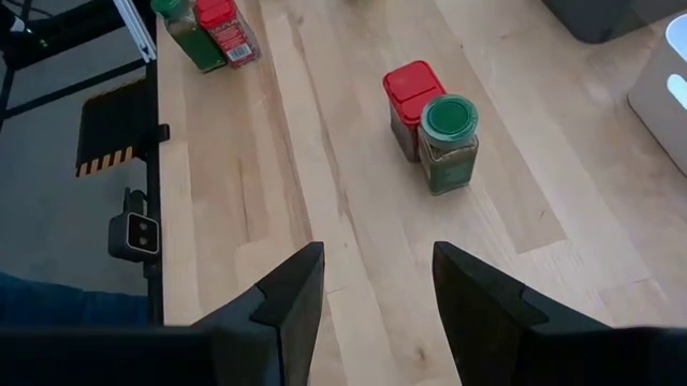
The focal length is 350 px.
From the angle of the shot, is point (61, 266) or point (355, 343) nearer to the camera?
point (355, 343)

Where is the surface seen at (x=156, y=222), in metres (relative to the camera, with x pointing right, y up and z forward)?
(-0.228, -0.034, 0.416)

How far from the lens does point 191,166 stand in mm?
451

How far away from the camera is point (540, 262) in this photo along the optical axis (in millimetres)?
318

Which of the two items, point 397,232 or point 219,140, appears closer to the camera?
point 397,232

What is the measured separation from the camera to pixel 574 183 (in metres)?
0.337

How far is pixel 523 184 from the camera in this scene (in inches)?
13.69

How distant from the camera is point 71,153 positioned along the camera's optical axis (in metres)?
1.761

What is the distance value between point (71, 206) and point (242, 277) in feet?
5.630

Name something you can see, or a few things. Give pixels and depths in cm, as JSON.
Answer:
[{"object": "red tin", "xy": [411, 99], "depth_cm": 31.8}]

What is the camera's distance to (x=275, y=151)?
430 mm

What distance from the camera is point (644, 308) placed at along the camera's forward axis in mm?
287

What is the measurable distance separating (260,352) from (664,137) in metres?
0.421

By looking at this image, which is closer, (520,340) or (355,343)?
(520,340)

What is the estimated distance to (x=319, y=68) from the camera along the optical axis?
466mm

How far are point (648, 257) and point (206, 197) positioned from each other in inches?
17.99

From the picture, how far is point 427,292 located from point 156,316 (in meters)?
0.297

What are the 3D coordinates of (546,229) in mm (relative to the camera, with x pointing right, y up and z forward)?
(191, -33, 327)
